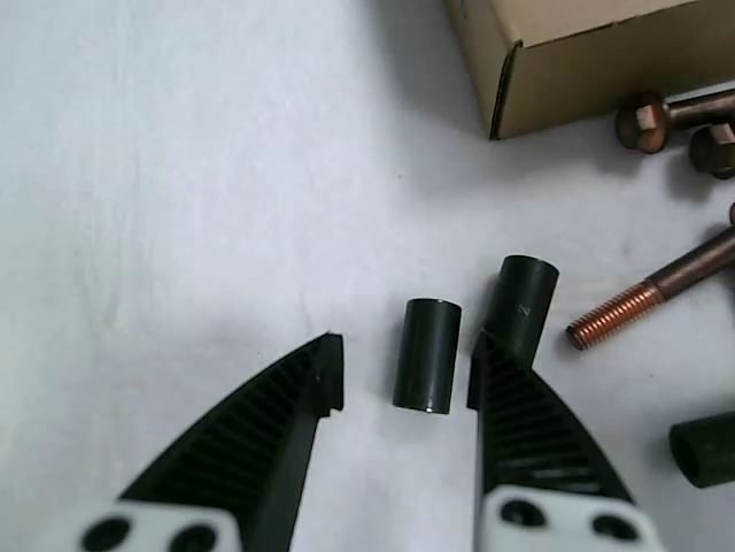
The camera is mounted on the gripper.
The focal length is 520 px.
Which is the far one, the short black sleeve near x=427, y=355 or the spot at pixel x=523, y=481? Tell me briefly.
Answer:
The short black sleeve near x=427, y=355, I'd say.
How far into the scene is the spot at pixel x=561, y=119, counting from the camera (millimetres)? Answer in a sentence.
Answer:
That's 180 millimeters.
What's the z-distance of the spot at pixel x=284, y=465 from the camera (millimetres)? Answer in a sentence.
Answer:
The camera is 90 millimeters from the spot at pixel x=284, y=465.
